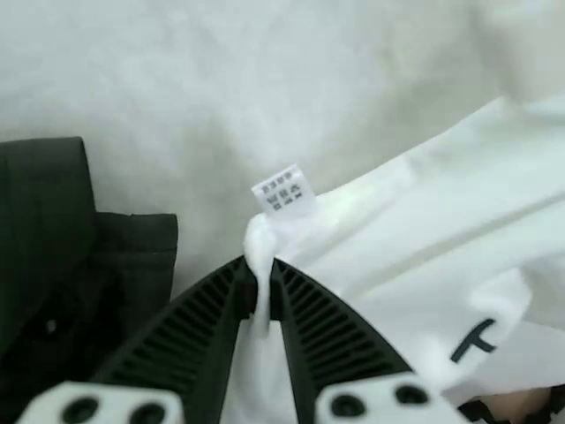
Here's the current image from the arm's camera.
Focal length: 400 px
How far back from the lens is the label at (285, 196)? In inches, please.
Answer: It's roughly 5.3 inches from the lens.
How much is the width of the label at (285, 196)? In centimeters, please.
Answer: Best guess: 1.8 centimeters.
